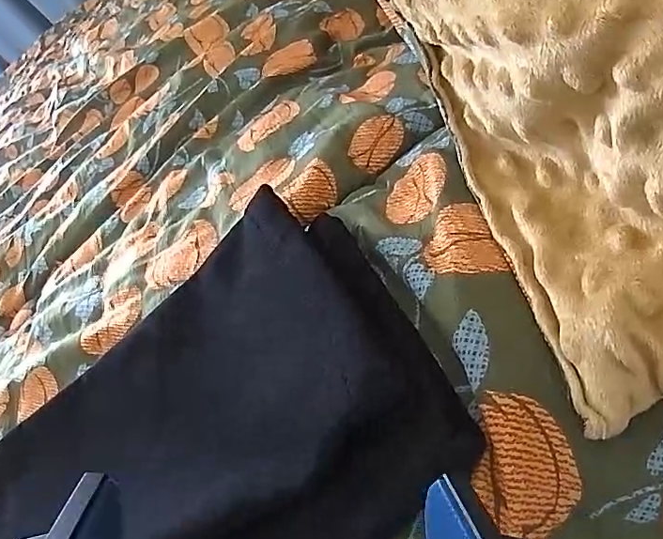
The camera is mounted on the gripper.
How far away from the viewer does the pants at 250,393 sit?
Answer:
Close to 20.7 cm.
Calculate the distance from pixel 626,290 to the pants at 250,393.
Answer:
They're about 13.3 cm apart.
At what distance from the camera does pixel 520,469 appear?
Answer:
Roughly 14.9 cm.
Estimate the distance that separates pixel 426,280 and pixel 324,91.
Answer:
My estimate is 19.4 cm.
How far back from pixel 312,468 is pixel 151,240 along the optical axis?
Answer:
Something like 17.2 cm.
